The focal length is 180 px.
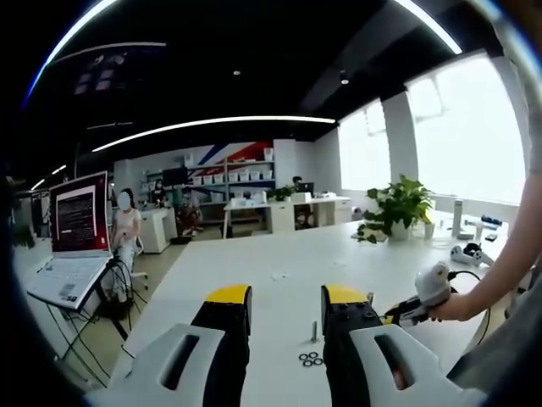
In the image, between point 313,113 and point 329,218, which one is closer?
point 329,218

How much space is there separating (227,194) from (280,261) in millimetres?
4023

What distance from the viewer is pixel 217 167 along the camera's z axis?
436.5 cm

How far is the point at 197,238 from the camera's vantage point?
3543mm

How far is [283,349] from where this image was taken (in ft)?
0.938

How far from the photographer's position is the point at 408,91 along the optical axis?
1.949m

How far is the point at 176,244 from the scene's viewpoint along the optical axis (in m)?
3.368

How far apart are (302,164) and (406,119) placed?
3.226 meters

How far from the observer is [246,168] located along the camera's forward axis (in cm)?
457.7

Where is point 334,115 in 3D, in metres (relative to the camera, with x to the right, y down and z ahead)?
(1.354, -2.353, 4.071)

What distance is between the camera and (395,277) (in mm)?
505

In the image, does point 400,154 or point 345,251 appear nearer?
point 345,251

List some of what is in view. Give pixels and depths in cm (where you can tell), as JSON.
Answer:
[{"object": "plant", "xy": [398, 206], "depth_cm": 79.6}, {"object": "laptop", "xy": [72, 246]}, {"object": "white table", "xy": [279, 254], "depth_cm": 84.4}, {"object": "thin upright stud", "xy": [314, 331], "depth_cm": 31.7}]

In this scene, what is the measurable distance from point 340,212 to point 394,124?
6.614 ft

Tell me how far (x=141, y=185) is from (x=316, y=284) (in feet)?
17.590

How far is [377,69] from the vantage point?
205.8 centimetres

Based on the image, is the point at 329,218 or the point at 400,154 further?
the point at 329,218

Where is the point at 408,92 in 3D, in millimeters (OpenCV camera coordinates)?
(2103, -1899, 1963)
